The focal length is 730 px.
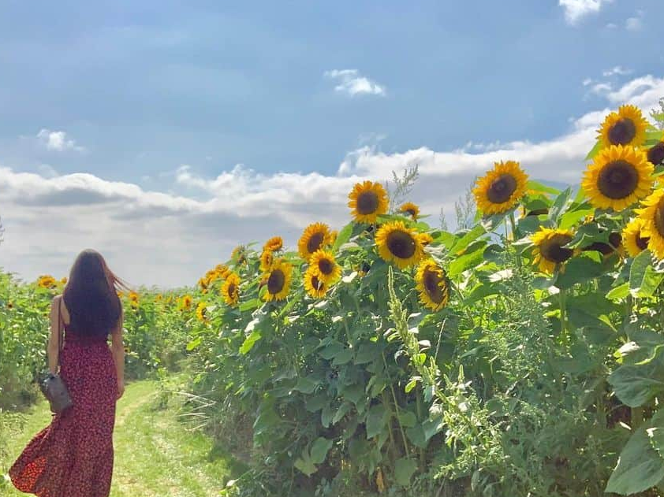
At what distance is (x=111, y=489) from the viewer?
5870 millimetres

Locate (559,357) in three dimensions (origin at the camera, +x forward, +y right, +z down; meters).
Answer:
(2.93, 0.92, 0.45)

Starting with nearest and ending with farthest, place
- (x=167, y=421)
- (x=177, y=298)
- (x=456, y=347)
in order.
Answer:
(x=456, y=347) < (x=167, y=421) < (x=177, y=298)

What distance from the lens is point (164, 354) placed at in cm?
1353

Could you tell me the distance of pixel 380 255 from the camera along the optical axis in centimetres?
404

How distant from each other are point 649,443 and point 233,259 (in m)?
4.47

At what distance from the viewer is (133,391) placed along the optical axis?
38.6ft

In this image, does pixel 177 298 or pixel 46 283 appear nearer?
pixel 46 283

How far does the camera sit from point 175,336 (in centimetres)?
1270

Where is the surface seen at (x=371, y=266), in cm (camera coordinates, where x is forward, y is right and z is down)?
(423, 23, 11)

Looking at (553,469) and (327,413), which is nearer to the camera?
(553,469)

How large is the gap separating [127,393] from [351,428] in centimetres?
828

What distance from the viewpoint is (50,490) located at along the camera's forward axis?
5090mm

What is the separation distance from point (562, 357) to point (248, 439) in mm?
4550

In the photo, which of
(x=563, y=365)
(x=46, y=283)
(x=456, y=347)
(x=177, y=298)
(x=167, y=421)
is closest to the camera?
(x=563, y=365)

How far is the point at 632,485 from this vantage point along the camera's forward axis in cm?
231

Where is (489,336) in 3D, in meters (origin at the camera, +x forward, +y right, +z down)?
(3.16, 0.69, 0.39)

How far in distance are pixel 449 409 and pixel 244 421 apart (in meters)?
4.62

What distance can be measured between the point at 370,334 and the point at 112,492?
2951 mm

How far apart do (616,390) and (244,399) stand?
3829 millimetres

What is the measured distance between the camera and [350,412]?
4573 millimetres

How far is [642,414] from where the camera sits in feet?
9.76

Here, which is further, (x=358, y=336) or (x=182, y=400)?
(x=182, y=400)
